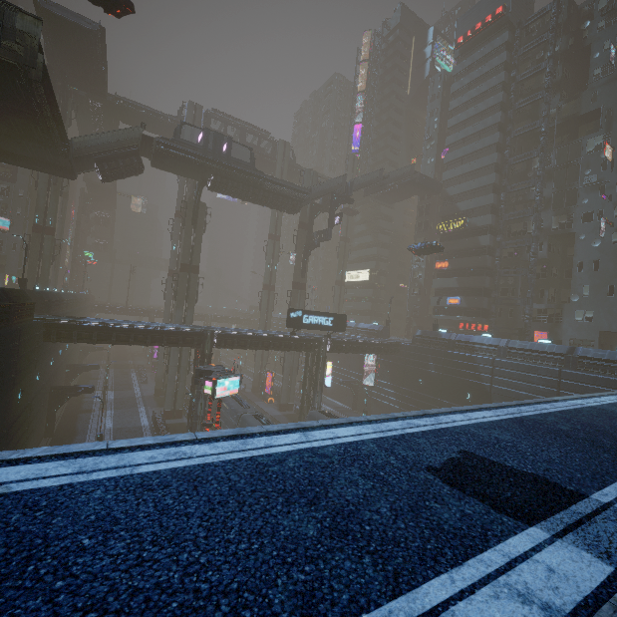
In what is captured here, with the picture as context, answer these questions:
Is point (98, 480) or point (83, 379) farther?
point (83, 379)

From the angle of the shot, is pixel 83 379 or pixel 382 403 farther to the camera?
pixel 83 379

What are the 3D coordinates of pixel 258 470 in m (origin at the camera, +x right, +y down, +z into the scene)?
(-0.69, 2.25, 4.42)

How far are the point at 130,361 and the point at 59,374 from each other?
3870cm

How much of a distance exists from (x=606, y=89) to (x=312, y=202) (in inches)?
1495

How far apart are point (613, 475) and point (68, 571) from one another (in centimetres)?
780

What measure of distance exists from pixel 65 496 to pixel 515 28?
225 ft

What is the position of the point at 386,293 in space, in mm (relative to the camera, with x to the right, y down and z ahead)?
(17164, -3301, 70062)

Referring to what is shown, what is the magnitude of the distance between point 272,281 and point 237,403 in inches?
1063

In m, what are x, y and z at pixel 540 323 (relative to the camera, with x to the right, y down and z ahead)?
(30.38, 1.95, 41.34)

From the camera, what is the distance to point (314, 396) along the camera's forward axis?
125 ft

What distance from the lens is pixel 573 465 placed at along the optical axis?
573cm

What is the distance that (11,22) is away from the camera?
51.8ft

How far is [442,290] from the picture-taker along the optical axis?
51.4 m

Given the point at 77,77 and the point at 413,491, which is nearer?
the point at 413,491

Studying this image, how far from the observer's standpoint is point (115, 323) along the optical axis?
26308 millimetres

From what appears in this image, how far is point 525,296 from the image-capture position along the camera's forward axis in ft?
146

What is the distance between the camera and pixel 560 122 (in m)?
41.8

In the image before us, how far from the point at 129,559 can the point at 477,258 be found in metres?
52.0

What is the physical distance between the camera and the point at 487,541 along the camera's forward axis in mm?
3392

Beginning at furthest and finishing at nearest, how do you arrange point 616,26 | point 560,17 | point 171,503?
1. point 560,17
2. point 616,26
3. point 171,503

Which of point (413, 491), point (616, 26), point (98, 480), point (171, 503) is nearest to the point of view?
point (171, 503)

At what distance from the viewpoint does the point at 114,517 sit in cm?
320
